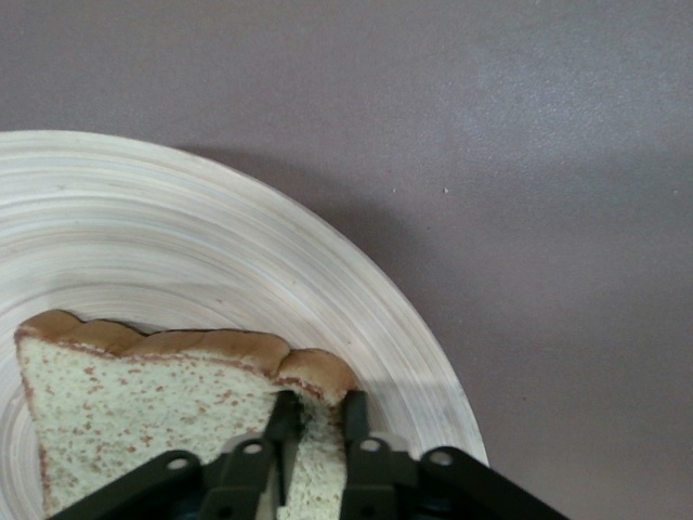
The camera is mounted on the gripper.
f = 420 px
What depth does the camera see the bread located at (142, 402) at (metres)? No need to be exact. Just the number.
0.15
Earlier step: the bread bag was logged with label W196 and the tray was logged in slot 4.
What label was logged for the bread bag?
Label W196
Say the depth of the plate located at (218, 249). In metres, please. No need to be exact. Just the number.
0.14
Could you tell me how far apart the surface at (551, 218) and the plate located at (218, 249) really are (metres)? No need to be exact. Just the number.
0.13
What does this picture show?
A black gripper is at the edge of a slice of bread lying on a pale, round plate with a swirled pattern.
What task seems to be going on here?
The gripper seems to be picking up or placing a slice of bread.
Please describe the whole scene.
A pale plate with a streaky circular pattern sits on a plain greyish surface, partly out of view on the left. A slice of bread with a brown crust and reddish-brown specks lies on it. Two black gripper fingers reach in from the bottom and are at the right end of the slice.
